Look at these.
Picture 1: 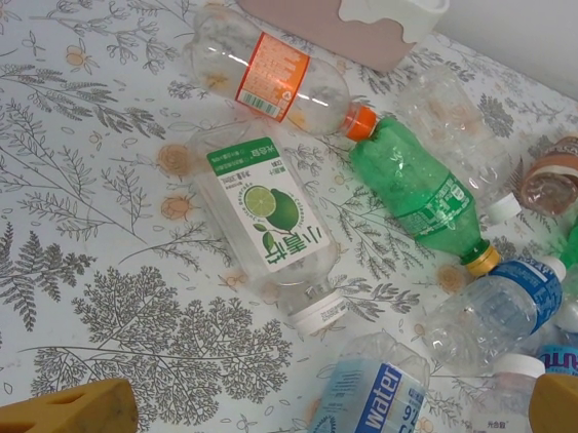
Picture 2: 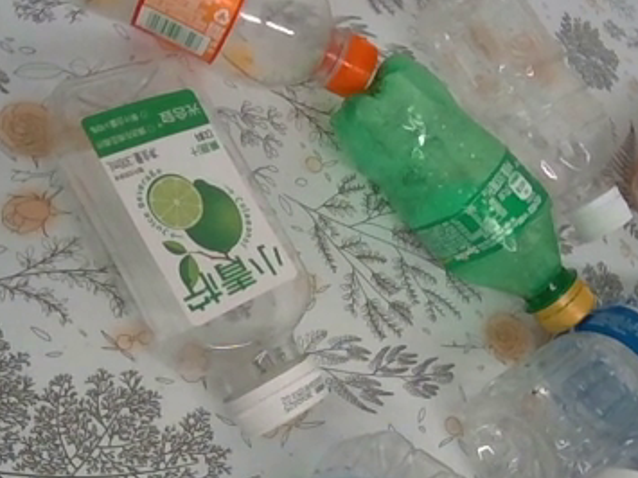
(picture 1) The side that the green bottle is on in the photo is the right.
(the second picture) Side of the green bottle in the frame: right.
